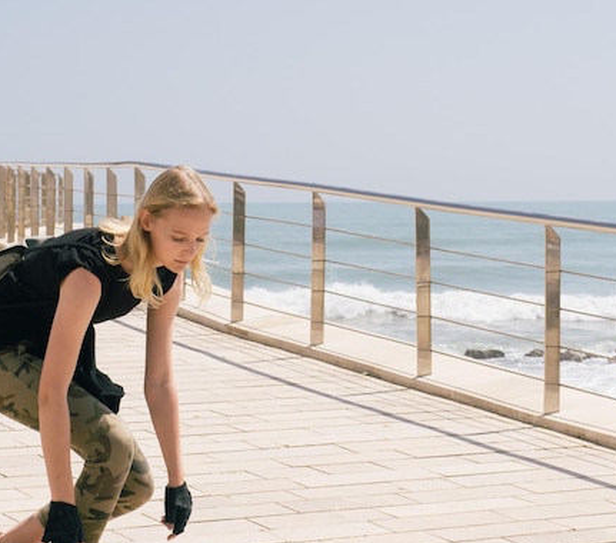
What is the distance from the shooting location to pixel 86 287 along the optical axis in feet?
10.6

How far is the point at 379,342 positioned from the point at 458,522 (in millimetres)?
3843

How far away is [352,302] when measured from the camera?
29019 mm

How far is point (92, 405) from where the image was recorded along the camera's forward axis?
11.0 ft

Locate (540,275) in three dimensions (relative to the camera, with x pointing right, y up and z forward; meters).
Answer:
(5.52, -0.09, 35.81)

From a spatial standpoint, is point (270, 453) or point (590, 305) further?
point (590, 305)

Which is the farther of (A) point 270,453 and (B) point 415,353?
(B) point 415,353

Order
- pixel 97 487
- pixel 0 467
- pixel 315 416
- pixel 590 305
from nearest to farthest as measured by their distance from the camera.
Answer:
pixel 97 487 → pixel 0 467 → pixel 315 416 → pixel 590 305

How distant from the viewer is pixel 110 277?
3.30 metres

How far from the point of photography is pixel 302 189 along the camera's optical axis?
8.99 m

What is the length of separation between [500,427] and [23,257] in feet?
11.7

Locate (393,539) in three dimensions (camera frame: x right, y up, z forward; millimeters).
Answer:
(267, -833, 4669)

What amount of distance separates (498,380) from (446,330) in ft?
50.0

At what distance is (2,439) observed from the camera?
6078mm

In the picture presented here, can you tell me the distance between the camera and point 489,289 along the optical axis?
1306 inches

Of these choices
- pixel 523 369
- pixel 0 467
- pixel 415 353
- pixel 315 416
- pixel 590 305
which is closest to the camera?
pixel 0 467

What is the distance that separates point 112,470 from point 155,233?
1.75ft

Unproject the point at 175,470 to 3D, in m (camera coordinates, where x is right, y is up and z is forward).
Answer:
(-0.31, -0.46, 3.47)

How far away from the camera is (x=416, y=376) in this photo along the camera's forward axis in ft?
25.2

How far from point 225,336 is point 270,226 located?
4646 cm

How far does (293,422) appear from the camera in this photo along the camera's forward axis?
260 inches

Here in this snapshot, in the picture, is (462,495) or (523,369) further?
(523,369)

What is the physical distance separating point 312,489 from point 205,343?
12.5 feet
